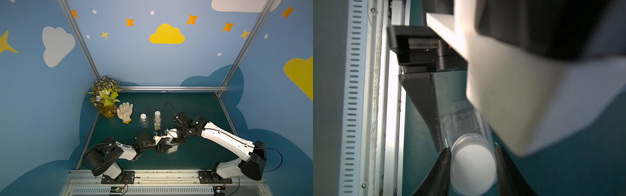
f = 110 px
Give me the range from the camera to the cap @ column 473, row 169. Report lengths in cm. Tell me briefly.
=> Roughly 8.5cm.
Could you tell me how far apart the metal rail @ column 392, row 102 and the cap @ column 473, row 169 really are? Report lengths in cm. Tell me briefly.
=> Roughly 24.2cm.
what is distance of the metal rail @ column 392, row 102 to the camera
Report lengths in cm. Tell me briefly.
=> Looks like 24.6cm.
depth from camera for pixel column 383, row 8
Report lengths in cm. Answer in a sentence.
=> Its depth is about 24.4cm.
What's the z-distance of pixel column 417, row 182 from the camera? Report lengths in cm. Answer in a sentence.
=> That's 24.6cm.
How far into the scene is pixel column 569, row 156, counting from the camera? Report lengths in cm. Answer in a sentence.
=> It's about 26.8cm away.
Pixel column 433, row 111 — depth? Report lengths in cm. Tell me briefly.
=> About 8.8cm from the camera.
